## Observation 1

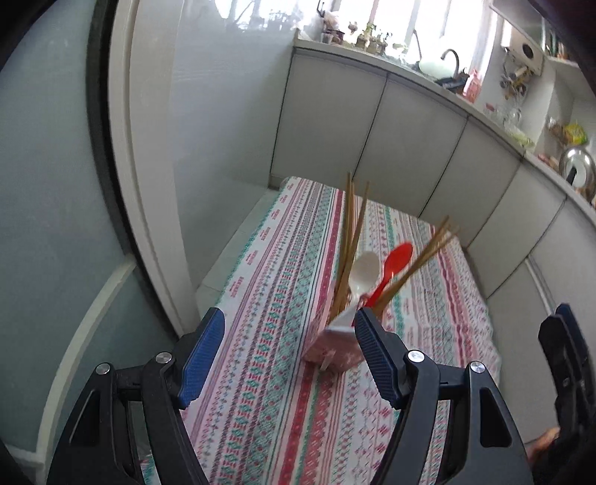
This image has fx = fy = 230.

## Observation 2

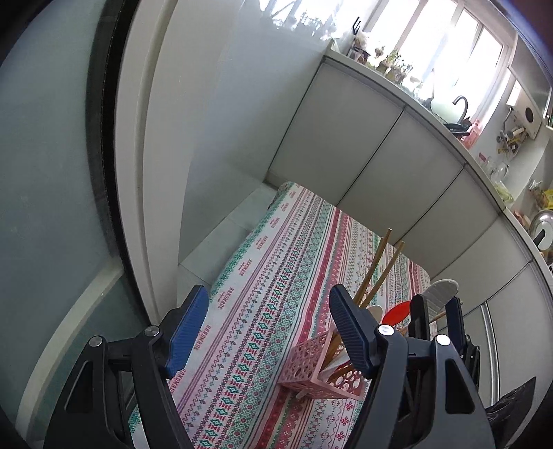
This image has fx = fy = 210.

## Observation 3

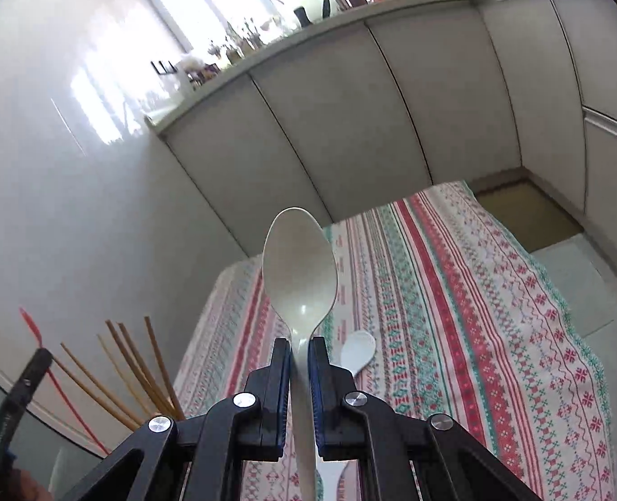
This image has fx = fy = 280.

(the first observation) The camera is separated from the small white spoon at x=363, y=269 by 26.2 centimeters.
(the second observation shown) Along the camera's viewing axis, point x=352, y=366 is 21.5 centimeters out.
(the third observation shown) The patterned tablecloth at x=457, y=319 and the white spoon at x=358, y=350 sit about 13.0 centimeters from each other.
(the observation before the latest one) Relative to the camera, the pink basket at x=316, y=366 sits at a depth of 18.8 centimeters.
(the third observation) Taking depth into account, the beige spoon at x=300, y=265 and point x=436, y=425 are 9.6 centimeters apart.
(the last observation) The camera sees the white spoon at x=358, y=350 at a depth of 32.8 centimeters.
